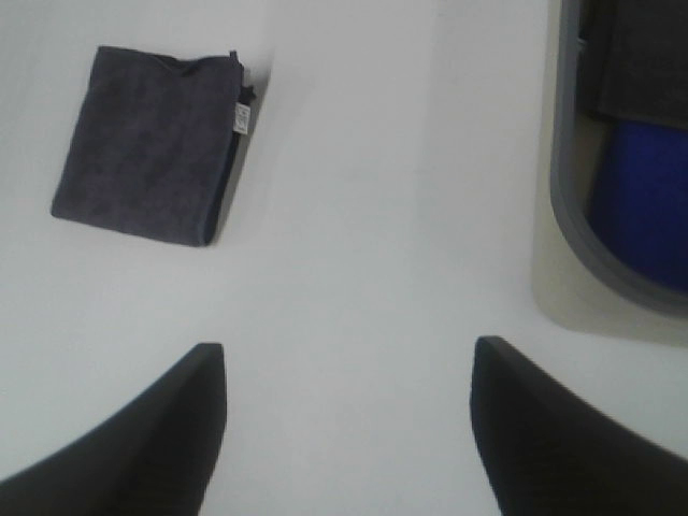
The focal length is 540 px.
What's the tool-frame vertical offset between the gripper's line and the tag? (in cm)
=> The tag is 0.4 cm up.
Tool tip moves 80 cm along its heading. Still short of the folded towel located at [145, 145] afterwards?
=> No.
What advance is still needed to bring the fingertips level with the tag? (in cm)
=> 37.5 cm in the pointing direction.
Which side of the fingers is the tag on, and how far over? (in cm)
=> For the tag: 8.1 cm to the left.
